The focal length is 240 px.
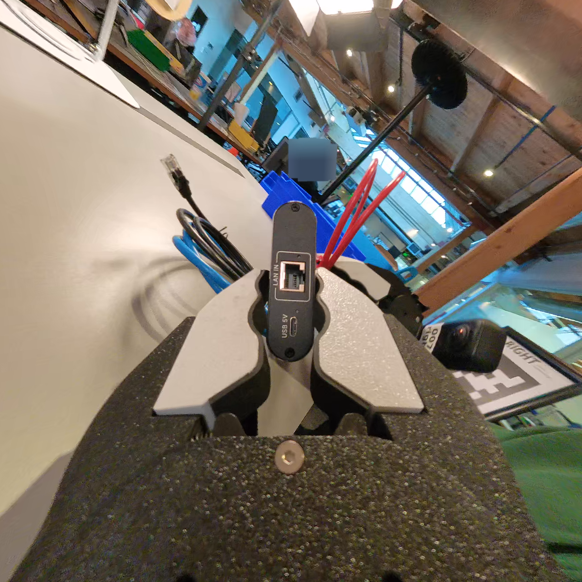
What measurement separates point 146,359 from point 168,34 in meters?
4.350

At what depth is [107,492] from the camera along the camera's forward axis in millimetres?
48

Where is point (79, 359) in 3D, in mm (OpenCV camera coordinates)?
(-108, 35, 124)

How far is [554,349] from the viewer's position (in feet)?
9.339

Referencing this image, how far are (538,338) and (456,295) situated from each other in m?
2.795

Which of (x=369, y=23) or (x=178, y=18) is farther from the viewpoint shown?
(x=369, y=23)

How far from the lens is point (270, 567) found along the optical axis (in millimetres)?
37

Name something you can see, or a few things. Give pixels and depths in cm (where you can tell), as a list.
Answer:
- green sleeve (548,472): 26.5 cm
- black switch (293,252): 11.7 cm
- pale table (78,220): 18.3 cm
- loose black plug (176,173): 19.9 cm
- blue bin (304,198)
- red cord (356,214)

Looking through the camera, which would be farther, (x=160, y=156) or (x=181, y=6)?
(x=181, y=6)

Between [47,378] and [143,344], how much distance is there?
4.7 centimetres

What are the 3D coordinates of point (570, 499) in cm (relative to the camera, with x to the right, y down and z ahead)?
(26.6, 19.8, 23.2)

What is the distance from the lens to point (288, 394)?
223 mm

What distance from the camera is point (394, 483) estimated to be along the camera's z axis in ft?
0.151

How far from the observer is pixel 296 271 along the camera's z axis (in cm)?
11.6

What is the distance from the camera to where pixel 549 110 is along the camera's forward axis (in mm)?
2835

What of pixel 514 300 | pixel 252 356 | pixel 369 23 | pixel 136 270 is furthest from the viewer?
pixel 514 300

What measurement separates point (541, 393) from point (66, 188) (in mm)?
834

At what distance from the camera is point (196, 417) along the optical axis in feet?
0.200
